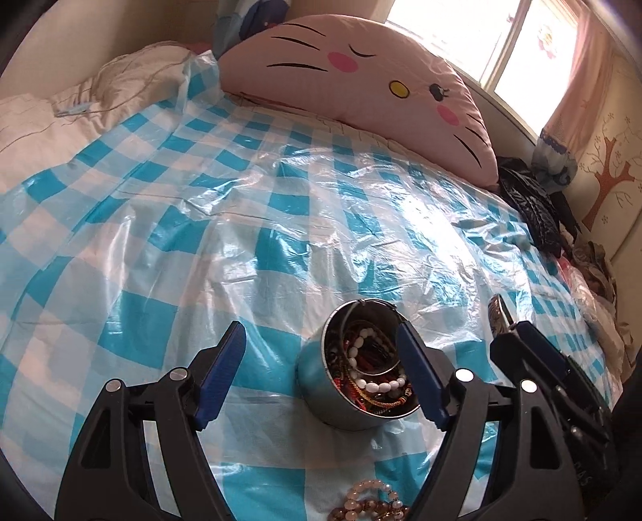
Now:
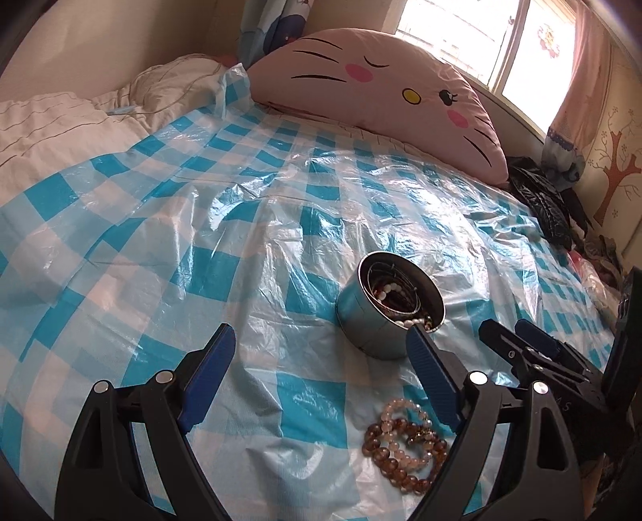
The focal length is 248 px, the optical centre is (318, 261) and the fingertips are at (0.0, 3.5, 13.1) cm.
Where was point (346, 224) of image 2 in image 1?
[314, 250]
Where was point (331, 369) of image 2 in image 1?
[288, 455]
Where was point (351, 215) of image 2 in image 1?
[321, 236]
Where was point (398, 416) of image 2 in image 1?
[366, 496]
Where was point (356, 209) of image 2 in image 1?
[328, 227]
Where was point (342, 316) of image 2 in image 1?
[304, 383]
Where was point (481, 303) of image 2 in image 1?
[472, 345]
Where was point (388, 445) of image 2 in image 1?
out of view
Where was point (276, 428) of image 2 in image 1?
out of view
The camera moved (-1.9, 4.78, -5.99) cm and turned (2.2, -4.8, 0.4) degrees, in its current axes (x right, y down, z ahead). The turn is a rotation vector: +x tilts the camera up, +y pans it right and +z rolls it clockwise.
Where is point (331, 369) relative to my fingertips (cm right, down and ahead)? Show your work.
Match in image 1: (288, 455)
Lens distortion: too large to triangulate
Depth by eye ≈ 18.2 cm
Right of the camera ≈ 1.0 cm
Down from the camera ≈ 8.5 cm
Offset = (right, down, depth) - fingertips = (1.0, 8.5, 18.2) - (0.0, 3.5, 13.1) = (1.0, 5.0, 5.1) cm
Between the fingers? no
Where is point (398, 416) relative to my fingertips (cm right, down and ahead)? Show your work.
Match in image 1: (366, 496)
Lens distortion: too large to triangulate
Depth by eye ≈ 16.5 cm
Right of the camera ≈ 6.5 cm
Down from the camera ≈ 12.6 cm
Offset = (right, down, depth) - fingertips = (6.5, 12.6, 16.5) - (0.0, 3.5, 13.1) = (6.5, 9.1, 3.4) cm
Between the fingers? no
